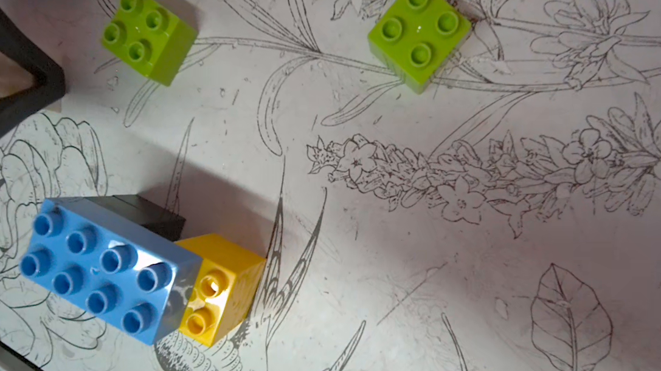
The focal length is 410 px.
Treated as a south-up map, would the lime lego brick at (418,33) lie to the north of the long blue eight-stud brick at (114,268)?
No.
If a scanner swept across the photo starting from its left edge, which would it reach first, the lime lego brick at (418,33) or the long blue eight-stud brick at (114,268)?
The long blue eight-stud brick.
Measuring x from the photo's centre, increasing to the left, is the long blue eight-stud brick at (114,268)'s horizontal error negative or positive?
Positive.
